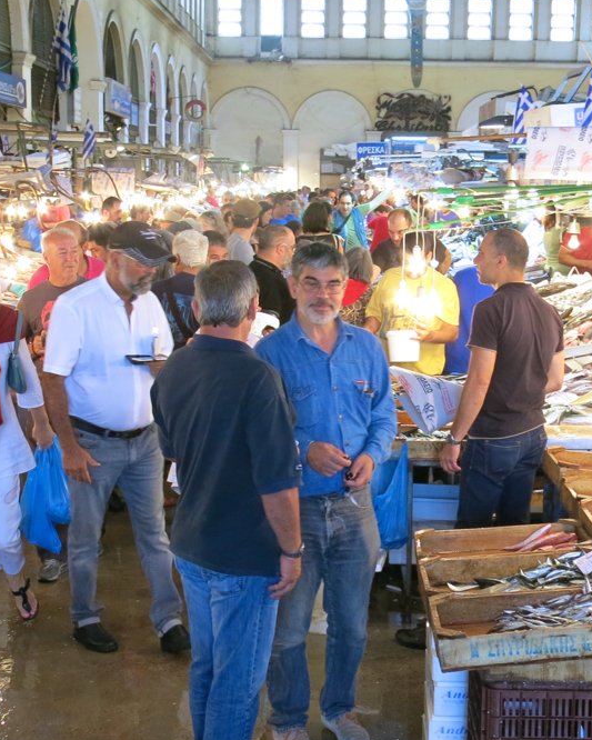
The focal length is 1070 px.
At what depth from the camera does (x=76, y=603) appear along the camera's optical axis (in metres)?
5.02

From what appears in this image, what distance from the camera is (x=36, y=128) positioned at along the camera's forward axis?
11748 mm

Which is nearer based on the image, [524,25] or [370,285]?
[370,285]

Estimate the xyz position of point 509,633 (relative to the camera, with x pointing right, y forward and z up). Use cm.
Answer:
(65, 327, -81)

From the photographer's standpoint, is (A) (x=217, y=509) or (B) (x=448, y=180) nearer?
(A) (x=217, y=509)

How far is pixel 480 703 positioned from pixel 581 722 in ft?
1.06

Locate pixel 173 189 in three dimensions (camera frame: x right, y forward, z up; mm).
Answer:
(-1916, 16919, 2832)

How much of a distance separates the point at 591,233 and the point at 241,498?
986 cm

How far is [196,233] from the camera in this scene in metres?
6.29

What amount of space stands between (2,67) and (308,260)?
15.1 m

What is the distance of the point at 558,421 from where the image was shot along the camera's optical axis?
610 cm

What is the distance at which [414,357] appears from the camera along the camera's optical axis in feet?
20.6

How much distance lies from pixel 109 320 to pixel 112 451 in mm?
580

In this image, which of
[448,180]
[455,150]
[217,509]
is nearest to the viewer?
[217,509]

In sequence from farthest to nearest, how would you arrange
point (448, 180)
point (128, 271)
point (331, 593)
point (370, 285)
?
point (448, 180)
point (370, 285)
point (128, 271)
point (331, 593)

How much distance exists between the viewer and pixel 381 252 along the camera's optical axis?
35.5ft

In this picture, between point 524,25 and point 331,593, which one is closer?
point 331,593

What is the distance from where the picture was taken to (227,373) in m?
3.17

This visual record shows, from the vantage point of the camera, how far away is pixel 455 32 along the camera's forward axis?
4229 centimetres

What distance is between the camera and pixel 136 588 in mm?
5764

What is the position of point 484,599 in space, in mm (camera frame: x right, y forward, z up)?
(640, 3622, -777)

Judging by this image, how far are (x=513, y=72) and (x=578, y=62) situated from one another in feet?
8.30

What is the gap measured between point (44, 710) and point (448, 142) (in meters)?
11.6
